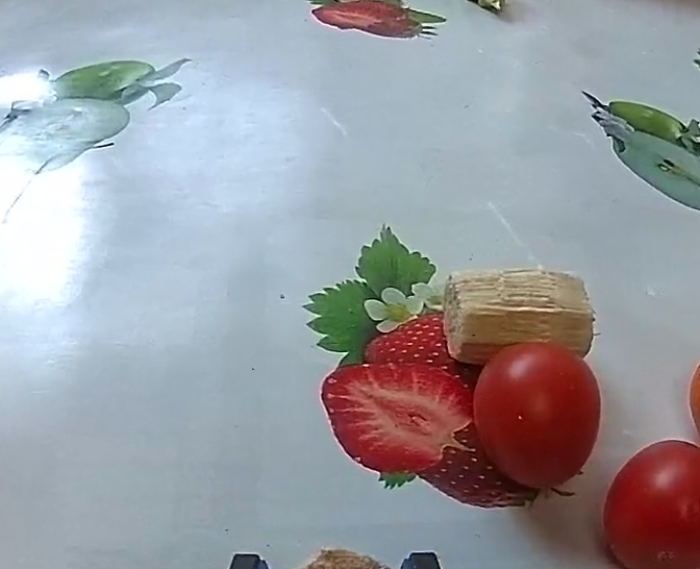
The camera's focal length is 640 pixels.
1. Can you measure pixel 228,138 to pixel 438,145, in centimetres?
8.1
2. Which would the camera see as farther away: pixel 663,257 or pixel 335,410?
pixel 663,257
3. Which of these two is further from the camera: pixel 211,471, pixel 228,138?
pixel 228,138
